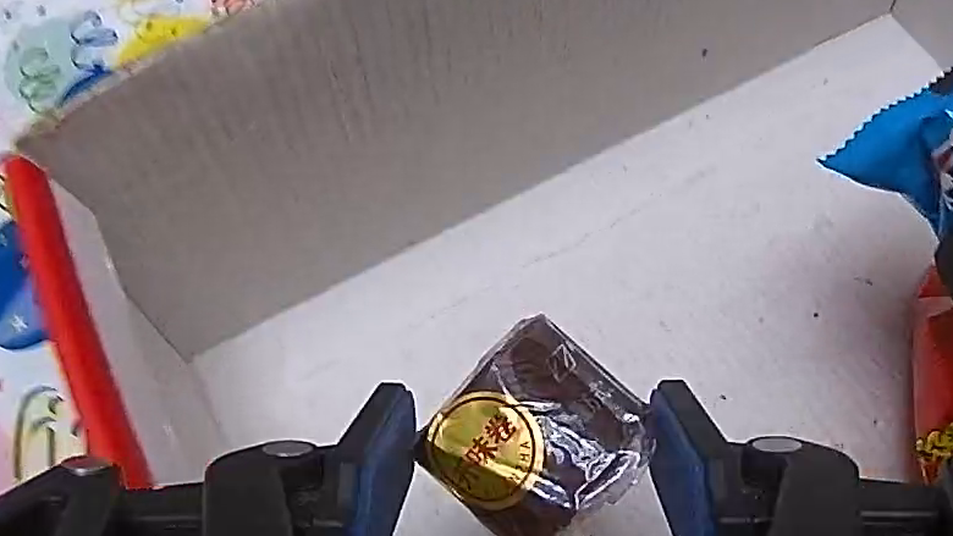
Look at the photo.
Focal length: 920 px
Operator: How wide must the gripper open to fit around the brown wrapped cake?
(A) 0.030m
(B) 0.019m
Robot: A
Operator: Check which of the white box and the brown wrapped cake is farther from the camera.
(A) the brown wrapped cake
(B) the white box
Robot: B
